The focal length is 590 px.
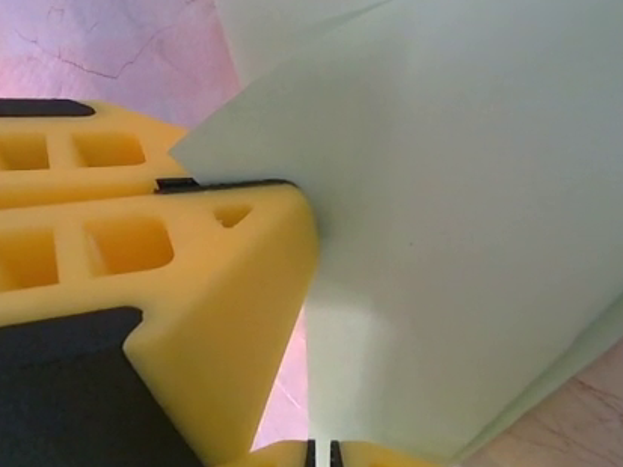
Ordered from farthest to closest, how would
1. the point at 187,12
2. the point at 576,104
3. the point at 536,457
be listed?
the point at 187,12
the point at 536,457
the point at 576,104

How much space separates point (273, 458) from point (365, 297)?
0.028 m

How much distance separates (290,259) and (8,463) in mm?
42

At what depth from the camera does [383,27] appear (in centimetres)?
7.3

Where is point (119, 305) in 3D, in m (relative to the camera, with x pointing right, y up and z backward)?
(-0.020, -0.008, -0.062)

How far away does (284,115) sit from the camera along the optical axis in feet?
0.268

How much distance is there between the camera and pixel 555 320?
69mm

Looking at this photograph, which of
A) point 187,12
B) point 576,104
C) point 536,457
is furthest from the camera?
point 187,12

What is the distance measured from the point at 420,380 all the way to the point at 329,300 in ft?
0.064

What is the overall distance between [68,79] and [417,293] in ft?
0.377

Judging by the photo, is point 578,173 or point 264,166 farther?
point 264,166

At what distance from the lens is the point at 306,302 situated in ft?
0.335

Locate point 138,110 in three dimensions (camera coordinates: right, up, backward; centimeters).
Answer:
(-3.8, 2.7, -13.1)

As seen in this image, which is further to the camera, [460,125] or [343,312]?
[343,312]

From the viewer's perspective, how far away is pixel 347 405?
0.106m

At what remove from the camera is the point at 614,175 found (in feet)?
0.192

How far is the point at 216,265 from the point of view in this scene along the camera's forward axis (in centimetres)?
6.9

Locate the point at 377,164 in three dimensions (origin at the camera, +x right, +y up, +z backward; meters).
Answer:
(0.009, 0.009, -0.081)

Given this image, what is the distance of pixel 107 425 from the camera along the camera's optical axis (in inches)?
2.52

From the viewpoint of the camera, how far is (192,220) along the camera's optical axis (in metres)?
0.076

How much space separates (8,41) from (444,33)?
0.511 ft

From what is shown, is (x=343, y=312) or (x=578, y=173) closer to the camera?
(x=578, y=173)

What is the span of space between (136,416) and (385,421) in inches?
1.90
